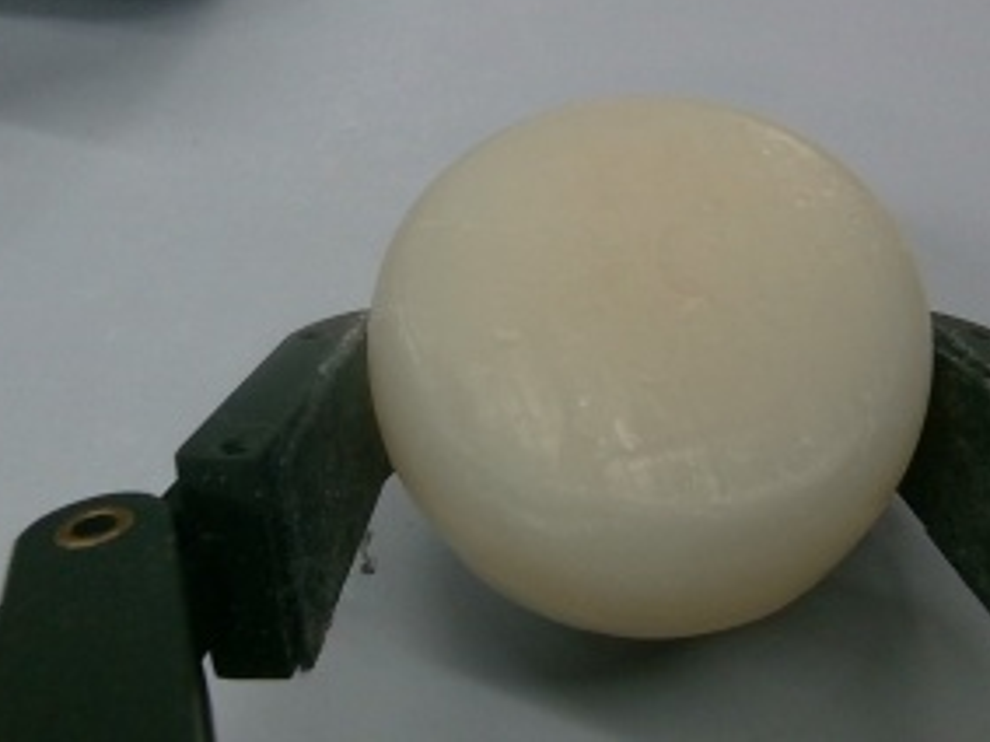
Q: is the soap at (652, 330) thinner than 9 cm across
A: yes
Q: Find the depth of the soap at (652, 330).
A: about 7.4 cm
